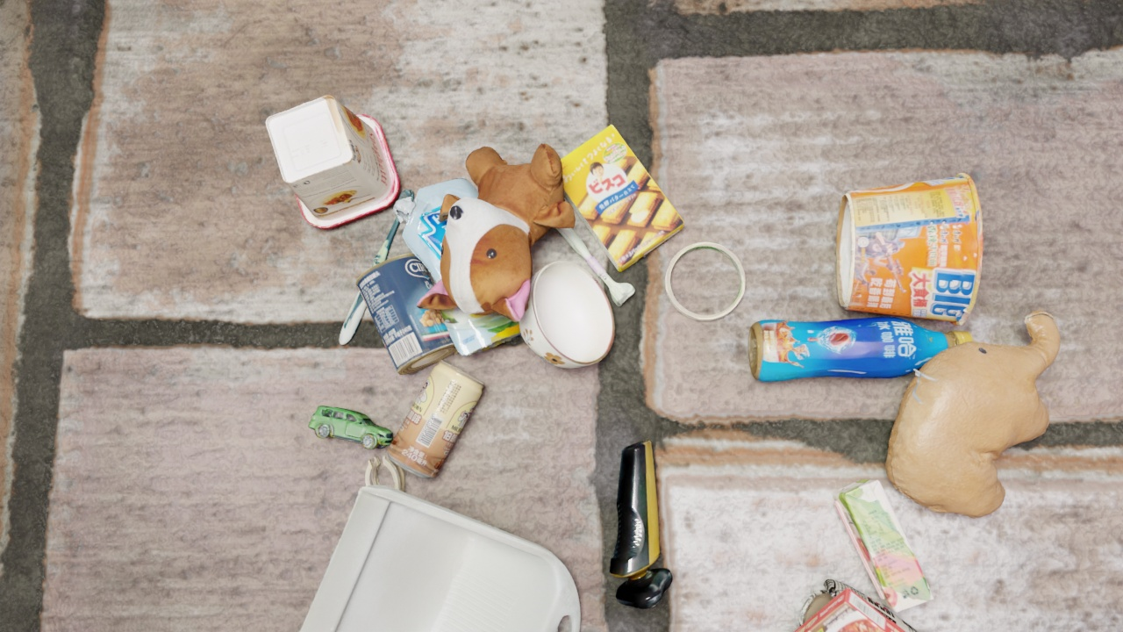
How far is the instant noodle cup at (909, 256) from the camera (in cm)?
80.6
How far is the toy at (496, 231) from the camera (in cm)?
80.6
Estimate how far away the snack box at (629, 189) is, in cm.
88.6
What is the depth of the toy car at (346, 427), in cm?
86.2
